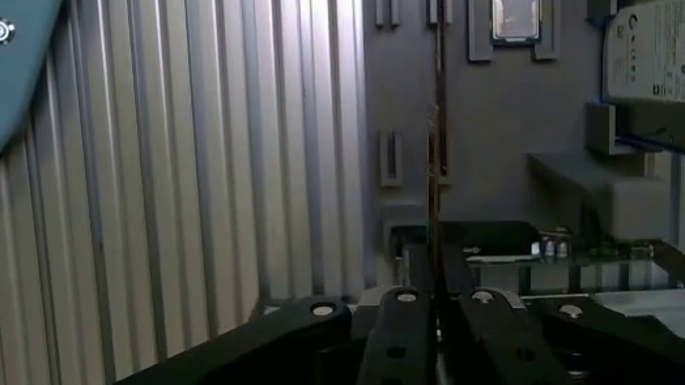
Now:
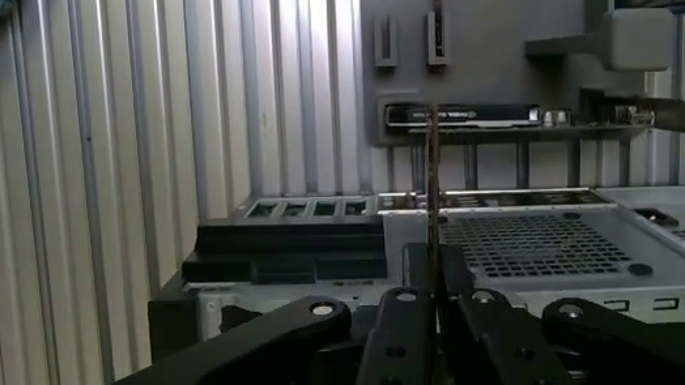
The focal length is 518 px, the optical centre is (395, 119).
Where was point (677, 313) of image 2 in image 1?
out of view
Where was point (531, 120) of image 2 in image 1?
[533, 254]
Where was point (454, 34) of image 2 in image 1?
[458, 148]
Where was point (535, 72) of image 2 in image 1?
[536, 185]
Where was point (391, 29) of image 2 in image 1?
[396, 149]
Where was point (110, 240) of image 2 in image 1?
[121, 345]
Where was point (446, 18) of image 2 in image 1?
[450, 134]
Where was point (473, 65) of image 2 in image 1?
[477, 178]
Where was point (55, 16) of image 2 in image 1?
[67, 131]
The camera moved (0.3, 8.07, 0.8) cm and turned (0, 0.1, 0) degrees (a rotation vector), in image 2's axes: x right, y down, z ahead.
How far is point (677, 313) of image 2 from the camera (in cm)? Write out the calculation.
Match in image 1: out of view, so can't triangulate
Depth ≈ 22.1 cm
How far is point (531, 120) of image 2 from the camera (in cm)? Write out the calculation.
Match in image 1: (533, 254)
Lens distortion: small
With the camera's turn undone = (533, 254) rotated by (0, -0.1, 0) degrees = (532, 254)
Shift in y = 254 − 120 = 134 px
Pixels from centre = 254 − 119 = 135 px
Depth = (focal length × move down − pixels from centre × move ahead) ÷ shift = (518 × 8.07 − 135 × 0.8) ÷ 134 = (4180.26 − 108) ÷ 134 = 4072.26 ÷ 134 = 30.4 cm
